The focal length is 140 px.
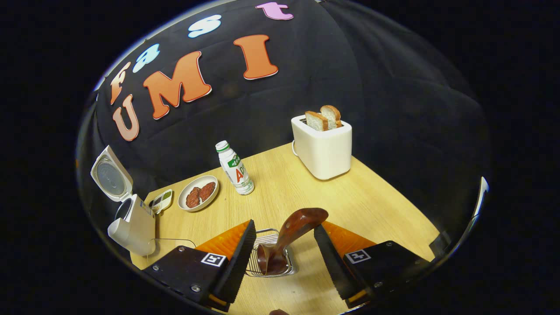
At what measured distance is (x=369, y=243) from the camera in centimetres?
7.5

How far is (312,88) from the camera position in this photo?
55.8 centimetres

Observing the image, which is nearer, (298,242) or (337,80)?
(298,242)

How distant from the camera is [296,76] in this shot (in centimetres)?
51.5

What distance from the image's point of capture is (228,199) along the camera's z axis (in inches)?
15.96

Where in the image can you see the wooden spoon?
(288, 238)

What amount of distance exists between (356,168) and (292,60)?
1.851 ft

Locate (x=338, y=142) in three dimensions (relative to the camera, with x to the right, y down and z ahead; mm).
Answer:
(130, -46, 294)

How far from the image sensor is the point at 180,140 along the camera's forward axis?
551mm

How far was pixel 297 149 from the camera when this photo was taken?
18.44 inches

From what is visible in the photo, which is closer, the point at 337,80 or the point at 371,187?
the point at 371,187

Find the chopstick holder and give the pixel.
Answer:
(285, 269)

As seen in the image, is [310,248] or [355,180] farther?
[355,180]

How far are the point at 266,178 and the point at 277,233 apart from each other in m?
0.221

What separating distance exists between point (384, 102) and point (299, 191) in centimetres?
62.2

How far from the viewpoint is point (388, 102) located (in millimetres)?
461

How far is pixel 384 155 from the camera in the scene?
0.620m

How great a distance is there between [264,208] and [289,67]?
24.61 inches

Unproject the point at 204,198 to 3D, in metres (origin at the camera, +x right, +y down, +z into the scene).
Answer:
(-0.258, 0.148, 0.412)
